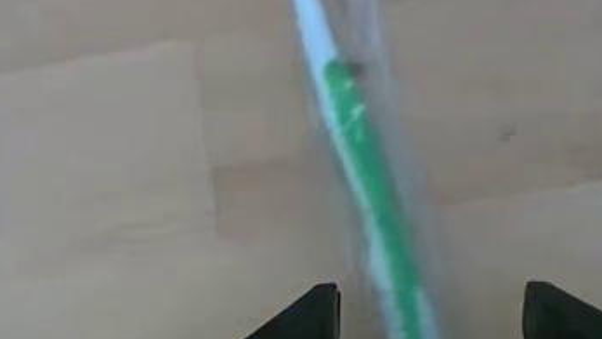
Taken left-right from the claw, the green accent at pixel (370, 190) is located 0.01 m to the left.
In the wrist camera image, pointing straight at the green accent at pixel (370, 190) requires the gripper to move up.
